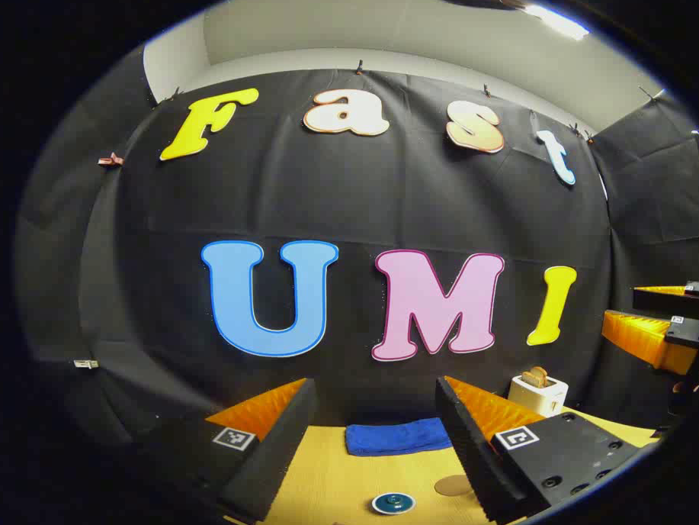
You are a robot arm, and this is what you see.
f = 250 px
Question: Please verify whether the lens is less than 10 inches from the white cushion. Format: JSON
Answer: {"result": null}

Question: does the point at x=425, y=149 sit further than 10 inches away from the lens
Format: JSON
Answer: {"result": true}

Question: Taking depth into account, what's the distance between the point at x=385, y=105 and the point at x=463, y=214, in inches? Format: JSON
Answer: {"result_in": 17.8}

Question: is the camera less than 9 inches away from the folded blue cloth
Format: JSON
Answer: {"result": false}

Question: Find a white toaster and give the pixel. Format: JSON
Answer: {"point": [538, 393]}

